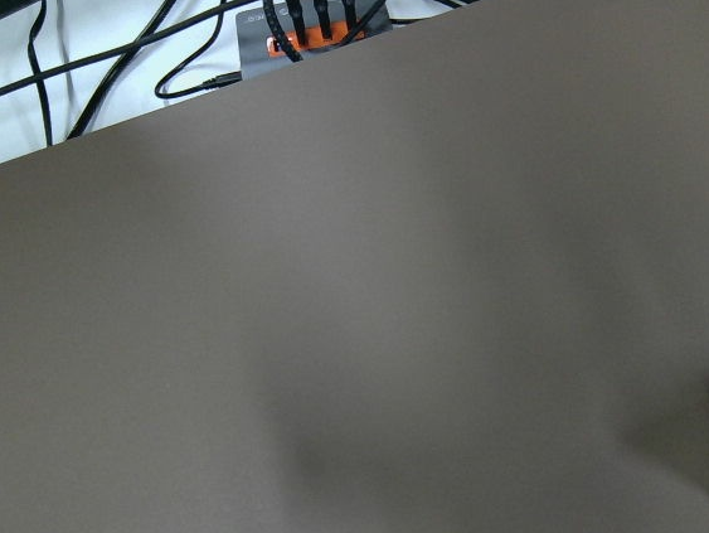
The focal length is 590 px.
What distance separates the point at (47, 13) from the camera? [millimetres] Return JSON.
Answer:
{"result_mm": 429}
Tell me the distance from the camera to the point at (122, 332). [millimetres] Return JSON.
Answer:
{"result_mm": 266}
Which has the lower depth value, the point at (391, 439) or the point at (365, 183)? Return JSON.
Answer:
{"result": "point at (391, 439)"}
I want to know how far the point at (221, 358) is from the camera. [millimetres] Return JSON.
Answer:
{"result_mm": 257}
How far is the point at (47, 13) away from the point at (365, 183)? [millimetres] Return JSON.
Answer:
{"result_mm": 313}
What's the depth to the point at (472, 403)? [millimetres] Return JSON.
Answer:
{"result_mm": 241}
